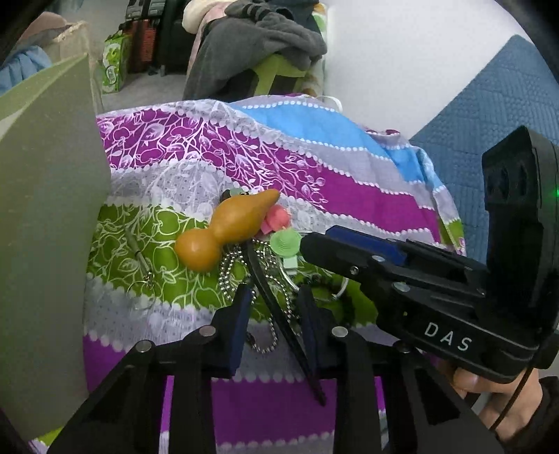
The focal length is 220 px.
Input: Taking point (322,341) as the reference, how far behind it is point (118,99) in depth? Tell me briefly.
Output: The extra depth of point (118,99) over point (322,341) is 69.0cm.
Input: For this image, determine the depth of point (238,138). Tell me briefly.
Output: Point (238,138) has a depth from the camera of 20.1cm.
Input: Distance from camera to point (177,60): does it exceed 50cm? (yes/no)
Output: Yes.
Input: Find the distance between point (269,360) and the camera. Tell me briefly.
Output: The camera's distance to point (269,360) comes out to 12.1cm.
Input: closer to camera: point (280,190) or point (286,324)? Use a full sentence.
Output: Checking point (280,190) against point (286,324), the one with less depth is point (286,324).
